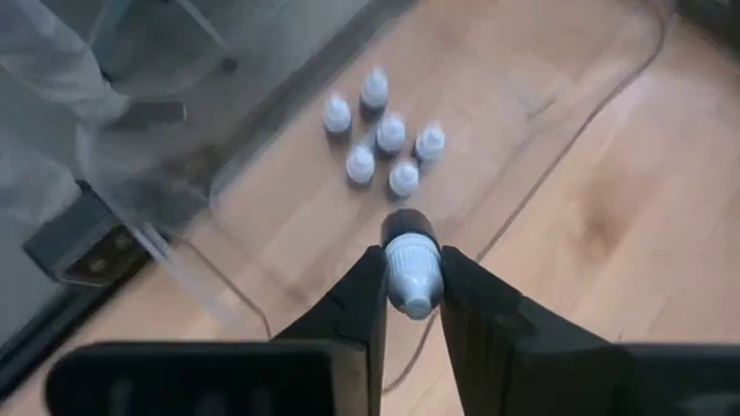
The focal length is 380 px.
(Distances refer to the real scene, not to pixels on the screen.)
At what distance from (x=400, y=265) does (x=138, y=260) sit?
0.21 m

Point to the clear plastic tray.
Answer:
[289, 138]

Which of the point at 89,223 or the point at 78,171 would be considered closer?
the point at 89,223

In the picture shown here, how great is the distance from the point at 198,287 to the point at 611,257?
0.932 ft

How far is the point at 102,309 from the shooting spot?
0.24m

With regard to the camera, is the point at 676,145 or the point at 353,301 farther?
the point at 676,145

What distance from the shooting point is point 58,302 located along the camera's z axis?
0.23m

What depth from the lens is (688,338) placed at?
0.25 metres

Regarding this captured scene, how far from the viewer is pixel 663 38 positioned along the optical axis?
1.004 ft

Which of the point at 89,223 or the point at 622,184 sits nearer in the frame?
the point at 89,223

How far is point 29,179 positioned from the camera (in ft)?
0.82

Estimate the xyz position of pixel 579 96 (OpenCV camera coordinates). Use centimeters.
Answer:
(16.4, -8.5, 29.0)

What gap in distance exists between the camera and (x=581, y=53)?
299 mm

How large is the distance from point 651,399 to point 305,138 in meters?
0.26

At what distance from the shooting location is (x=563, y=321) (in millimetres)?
65

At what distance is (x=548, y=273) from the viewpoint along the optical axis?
259mm

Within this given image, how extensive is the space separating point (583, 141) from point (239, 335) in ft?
0.92

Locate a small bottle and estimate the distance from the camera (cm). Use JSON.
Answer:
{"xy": [412, 275], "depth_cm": 9.2}

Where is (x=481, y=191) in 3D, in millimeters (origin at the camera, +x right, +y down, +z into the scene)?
(80, -10, 269)
